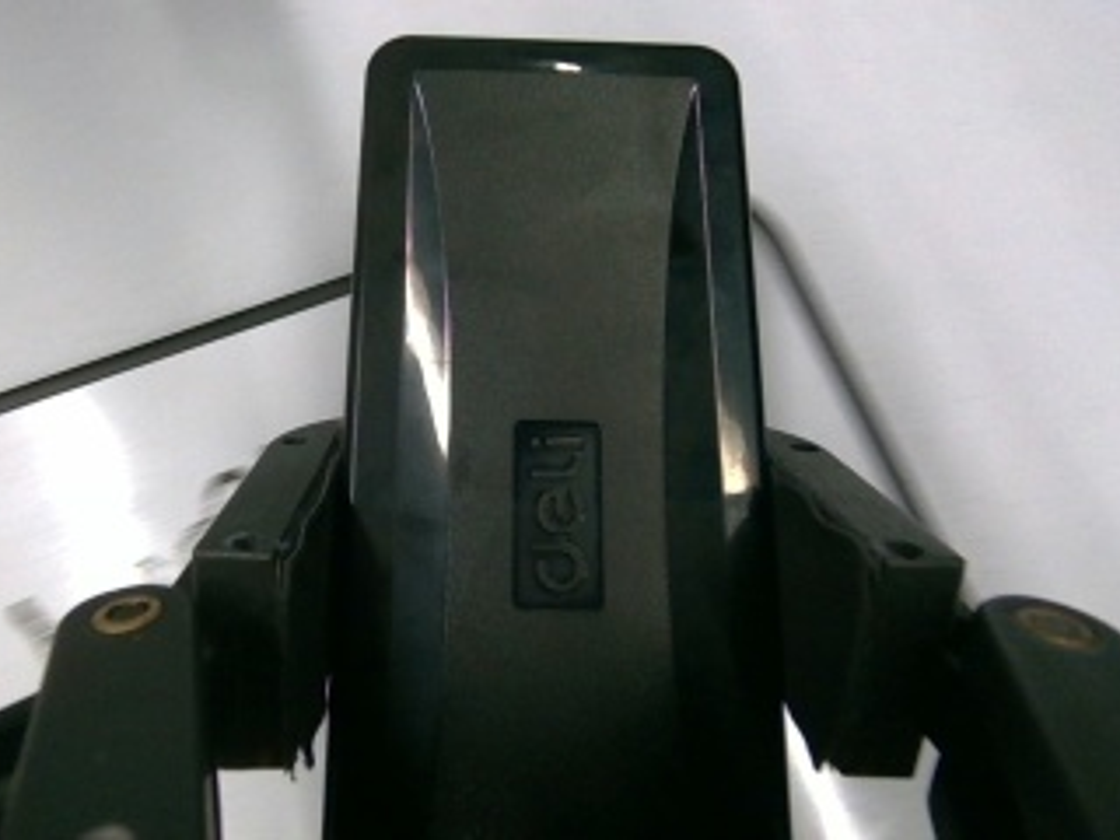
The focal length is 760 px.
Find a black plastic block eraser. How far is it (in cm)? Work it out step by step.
Pixel: (544, 435)
Edges: (348, 437), (757, 437)
Apparent span = 757 - 348 = 409 px
Actual span ~ 4.3 cm
Distance from the camera = focal length * actual span / apparent span = 760 * 4.3 / 409 = 8.0 cm
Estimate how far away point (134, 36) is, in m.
0.137
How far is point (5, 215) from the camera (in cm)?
12.7
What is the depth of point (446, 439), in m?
0.079
